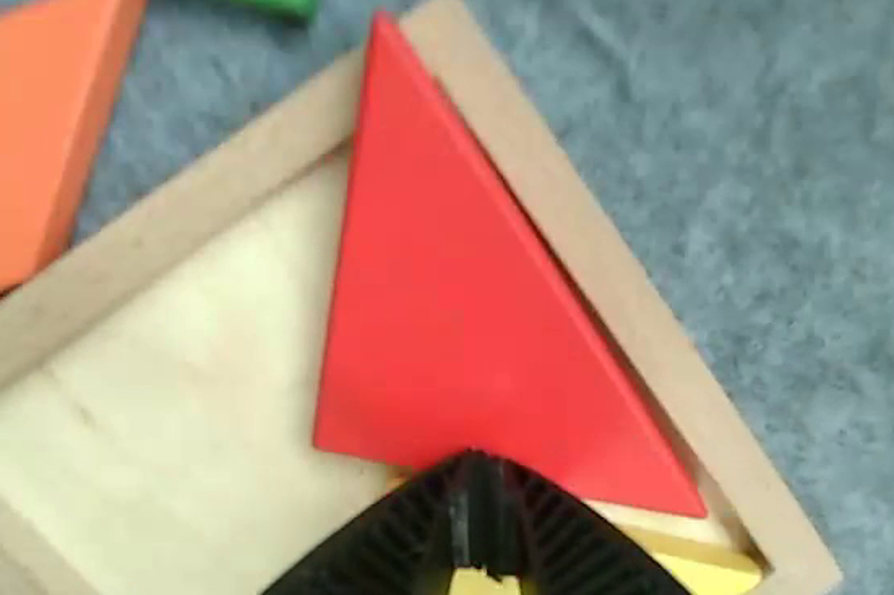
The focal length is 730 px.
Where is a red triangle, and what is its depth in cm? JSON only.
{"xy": [463, 344], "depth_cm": 11.6}
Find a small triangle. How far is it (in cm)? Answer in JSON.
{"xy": [64, 44], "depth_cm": 10.5}
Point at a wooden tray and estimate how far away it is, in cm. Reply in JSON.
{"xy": [164, 482], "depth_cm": 12.3}
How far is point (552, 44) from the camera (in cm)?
11.3
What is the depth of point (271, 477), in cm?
12.3
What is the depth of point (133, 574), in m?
0.126
